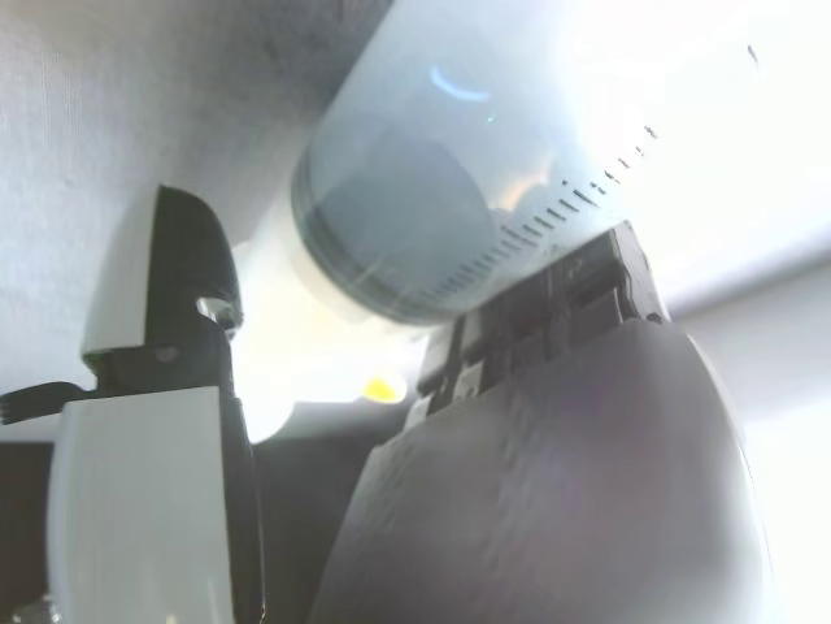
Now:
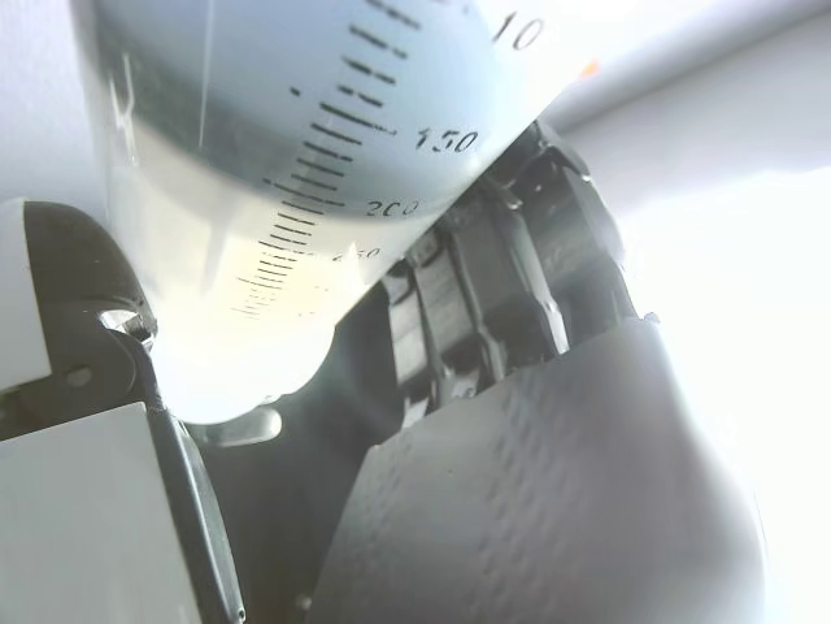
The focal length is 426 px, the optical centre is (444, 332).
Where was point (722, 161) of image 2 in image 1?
[767, 398]
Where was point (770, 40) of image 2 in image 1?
[786, 288]
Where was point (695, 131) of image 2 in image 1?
[732, 368]
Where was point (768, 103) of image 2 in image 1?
[799, 344]
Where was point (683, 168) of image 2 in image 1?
[728, 402]
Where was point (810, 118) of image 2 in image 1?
out of view
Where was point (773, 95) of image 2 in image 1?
[802, 337]
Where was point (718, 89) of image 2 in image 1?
[746, 330]
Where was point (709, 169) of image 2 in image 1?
[756, 405]
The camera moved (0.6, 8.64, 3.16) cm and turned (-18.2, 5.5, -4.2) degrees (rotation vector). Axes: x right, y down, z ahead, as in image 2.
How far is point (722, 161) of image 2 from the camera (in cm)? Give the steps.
Match in image 1: (767, 398)
Lens distortion: small
With the camera's turn undone = (767, 398) rotated by (18.2, -5.5, 4.2) degrees = (705, 282)
Parallax in y = 282 - 161 = 121 px
Pixels from centre = 282 - 332 = -50 px
Depth = (focal length * move down - pixels from centre * move ahead) / parallax = (426 * 8.64 - (-50) * 3.16) / 121 = (3680.64 - (-158)) / 121 = 3838.64 / 121 = 31.7 cm
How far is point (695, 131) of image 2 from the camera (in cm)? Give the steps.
Match in image 1: (732, 368)
Lens distortion: small
With the camera's turn undone = (732, 368) rotated by (18.2, -5.5, 4.2) degrees = (681, 252)
Parallax in y = 252 - 131 = 121 px
Pixels from centre = 252 - 332 = -80 px
Depth = (focal length * move down - pixels from centre * move ahead) / parallax = (426 * 8.64 - (-80) * 3.16) / 121 = (3680.64 - (-252.8)) / 121 = 3933.44 / 121 = 32.5 cm
